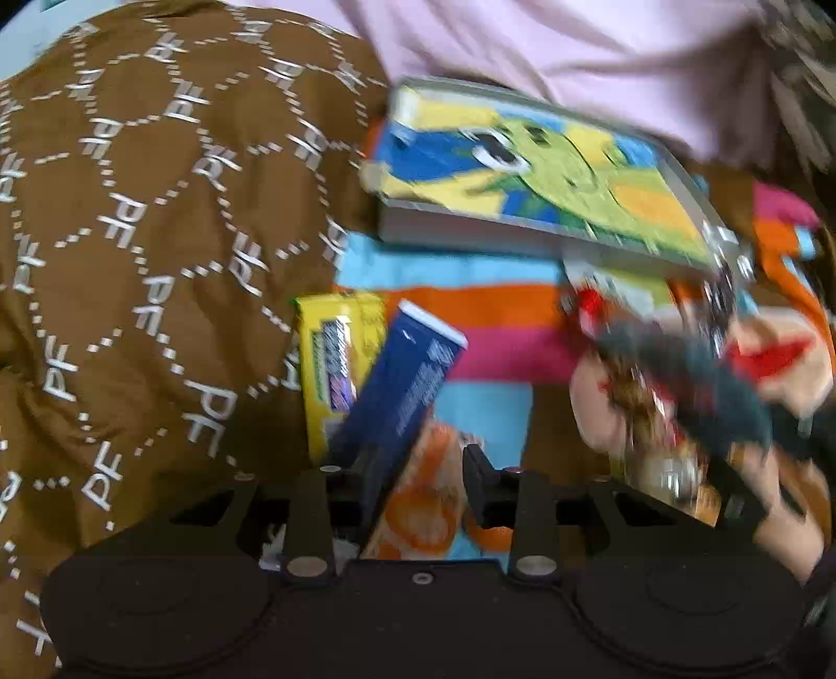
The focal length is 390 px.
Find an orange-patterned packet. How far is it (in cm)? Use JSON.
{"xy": [419, 522], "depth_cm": 16.4}
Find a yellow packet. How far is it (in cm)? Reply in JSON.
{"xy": [340, 328], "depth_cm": 21.6}
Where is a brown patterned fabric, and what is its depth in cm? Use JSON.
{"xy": [181, 156], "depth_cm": 19.3}
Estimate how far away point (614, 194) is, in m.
0.341
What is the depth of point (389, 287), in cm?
27.0
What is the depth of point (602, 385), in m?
0.248
